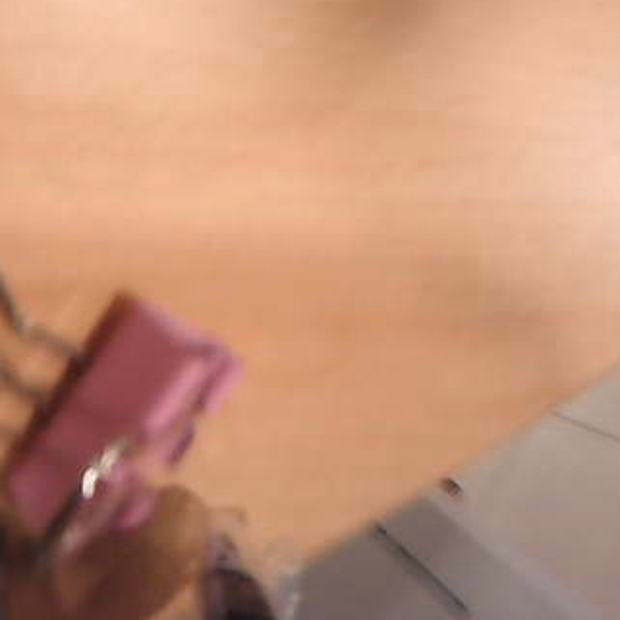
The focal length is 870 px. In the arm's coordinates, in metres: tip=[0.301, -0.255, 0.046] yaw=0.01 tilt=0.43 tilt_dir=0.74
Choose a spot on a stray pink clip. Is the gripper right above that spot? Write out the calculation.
Stray pink clip: at (118, 406)
Where the gripper would land: (80, 504)
Gap right in the image ≈ 0.004 m
Gap up in the image ≈ 0.013 m
Image right, in the arm's axes = (cos(yaw), sin(yaw)) = (cos(0.01), sin(0.01)) = (1.000, 0.010)
Image up, in the arm's axes = (-sin(yaw), cos(yaw)) = (-0.010, 1.000)
Move = gap right × image right + gap up × image up = 0.004 × (1.000, 0.010) + 0.013 × (-0.010, 1.000) = (0.004, 0.013) m
New position = tip + move = (0.301, -0.255) + (0.004, 0.013) = (0.305, -0.242) m
Length of the move = √(0.004² + 0.013²) = 0.014 m
Lined up (within 0.02 m)? 0.014 < 0.02, so yes
